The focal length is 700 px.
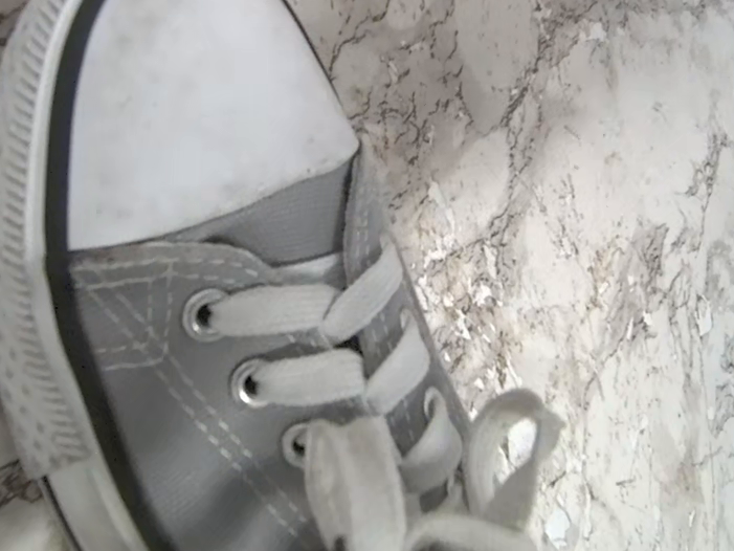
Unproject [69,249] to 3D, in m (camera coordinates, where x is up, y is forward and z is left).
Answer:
(0.004, 0.117, 0.050)

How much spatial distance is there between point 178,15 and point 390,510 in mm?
86

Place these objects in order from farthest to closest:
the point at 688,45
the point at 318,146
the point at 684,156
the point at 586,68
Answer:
the point at 688,45, the point at 684,156, the point at 586,68, the point at 318,146

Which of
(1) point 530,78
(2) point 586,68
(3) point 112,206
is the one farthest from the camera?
(2) point 586,68

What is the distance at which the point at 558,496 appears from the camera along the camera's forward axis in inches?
10.52

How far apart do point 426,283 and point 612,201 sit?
148 millimetres

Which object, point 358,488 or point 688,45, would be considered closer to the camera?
point 358,488

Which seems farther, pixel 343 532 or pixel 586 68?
pixel 586 68

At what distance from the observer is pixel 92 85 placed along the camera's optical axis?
11.7cm

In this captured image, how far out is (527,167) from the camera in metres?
0.285

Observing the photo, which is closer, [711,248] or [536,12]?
[536,12]

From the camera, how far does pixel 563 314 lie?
289mm

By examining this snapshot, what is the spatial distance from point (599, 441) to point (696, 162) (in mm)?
211

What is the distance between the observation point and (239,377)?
133 mm

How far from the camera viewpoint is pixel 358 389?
14.0 cm

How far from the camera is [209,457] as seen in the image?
0.134m

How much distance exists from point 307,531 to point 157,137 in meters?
0.078

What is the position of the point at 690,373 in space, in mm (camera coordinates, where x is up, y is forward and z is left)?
(-44, 368, -162)

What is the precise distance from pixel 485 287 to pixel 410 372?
11.3cm

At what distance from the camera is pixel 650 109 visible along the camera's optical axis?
39.0 centimetres

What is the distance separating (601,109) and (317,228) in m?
0.247

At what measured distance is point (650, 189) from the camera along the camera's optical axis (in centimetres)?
37.2

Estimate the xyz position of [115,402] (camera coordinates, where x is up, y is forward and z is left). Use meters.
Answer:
(-0.020, 0.123, 0.043)
